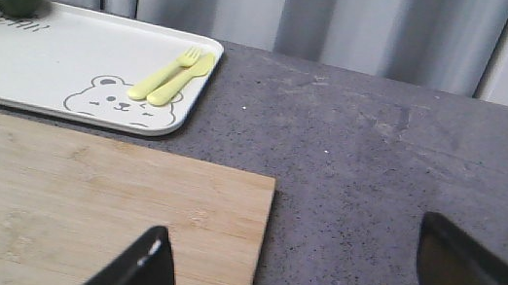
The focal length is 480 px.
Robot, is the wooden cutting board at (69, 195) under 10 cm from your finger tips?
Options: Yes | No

No

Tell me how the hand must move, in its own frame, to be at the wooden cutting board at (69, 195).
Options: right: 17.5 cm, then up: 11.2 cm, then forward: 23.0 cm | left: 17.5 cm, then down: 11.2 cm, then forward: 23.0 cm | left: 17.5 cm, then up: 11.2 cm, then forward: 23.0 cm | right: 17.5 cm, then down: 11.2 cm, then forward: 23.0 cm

left: 17.5 cm, then down: 11.2 cm, then forward: 23.0 cm

